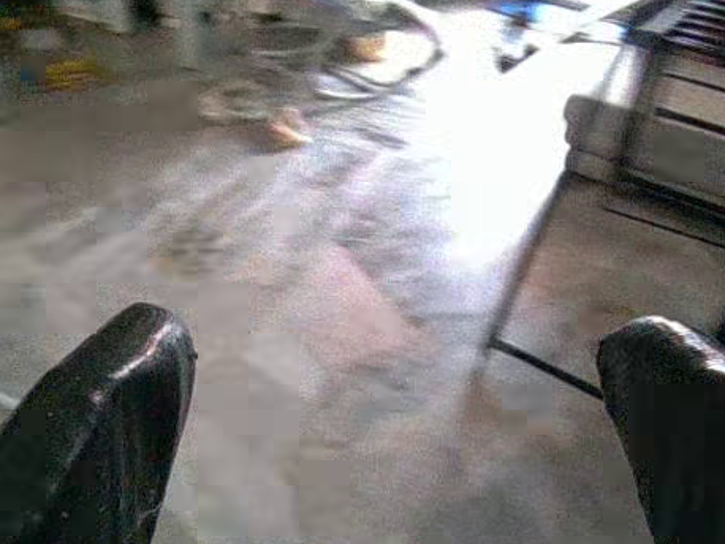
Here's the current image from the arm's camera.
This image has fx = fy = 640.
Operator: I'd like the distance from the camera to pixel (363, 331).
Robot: Roughly 1111 millimetres
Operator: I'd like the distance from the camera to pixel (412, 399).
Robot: Roughly 995 millimetres
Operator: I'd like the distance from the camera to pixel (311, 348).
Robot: Roughly 1062 millimetres
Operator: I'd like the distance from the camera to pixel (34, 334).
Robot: Roughly 1020 millimetres
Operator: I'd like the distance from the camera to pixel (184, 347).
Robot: Roughly 97 millimetres
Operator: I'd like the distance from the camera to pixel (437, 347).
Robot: Roughly 1098 millimetres
